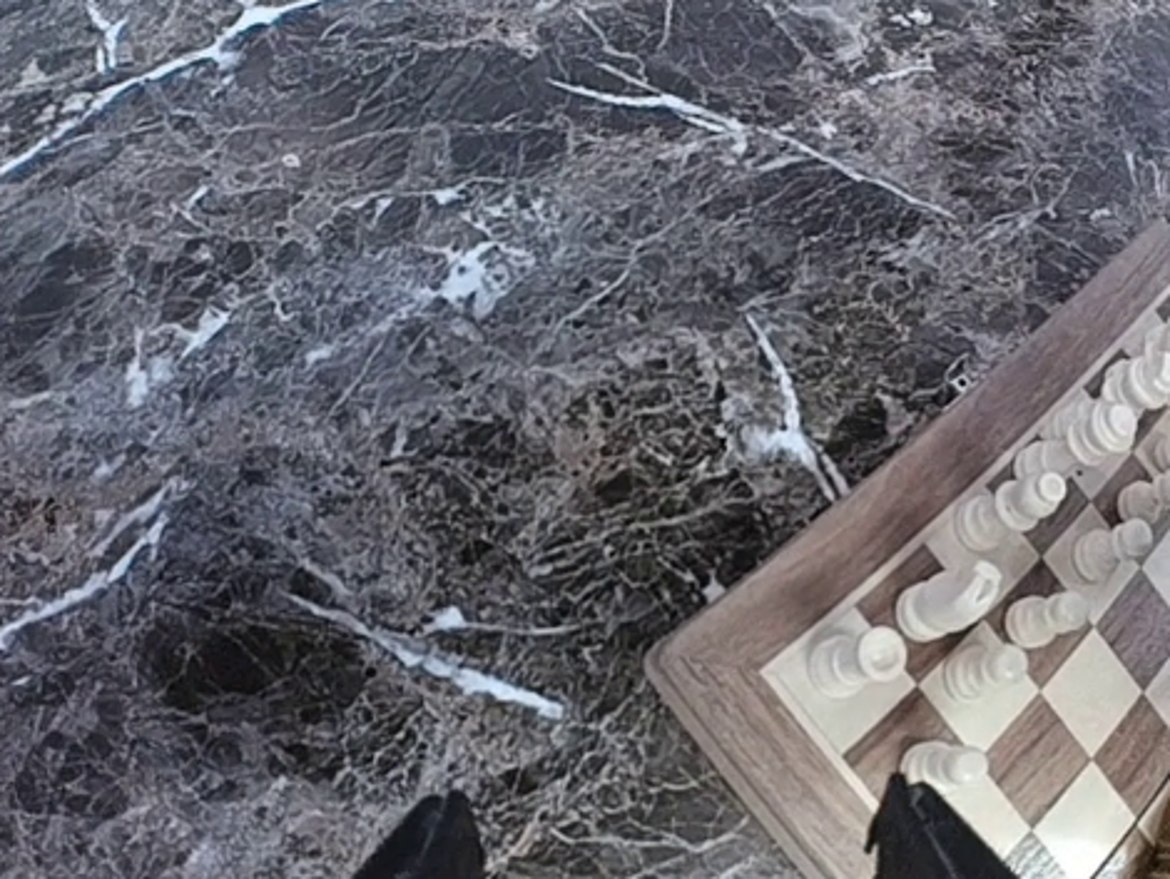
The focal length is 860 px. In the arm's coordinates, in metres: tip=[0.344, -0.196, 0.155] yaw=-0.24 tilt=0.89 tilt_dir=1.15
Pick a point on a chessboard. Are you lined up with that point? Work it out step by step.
Chessboard: at (1141, 700)
Where the gripper would land, going straight down: (568, 797)
Error right in the image: about 0.179 m
Error up in the image: about 0.015 m
Image right, in the arm's axes = (cos(yaw), sin(yaw)) = (cos(-0.24), sin(-0.24)) = (0.971, -0.238)
Image up, in the arm's axes = (-sin(yaw), cos(yaw)) = (0.238, 0.971)
Move = error right * image right + error up * image up = 0.179 * (0.971, -0.238) + 0.015 * (0.238, 0.971) = (0.177, -0.028) m
New position = tip + move = (0.344, -0.196) + (0.177, -0.028) = (0.521, -0.224) m
Distance to move = sqrt(0.177^2 + (-0.028)^2) = 0.179 m
Lined up (within 0.02 m)? 0.179 >= 0.02, so no
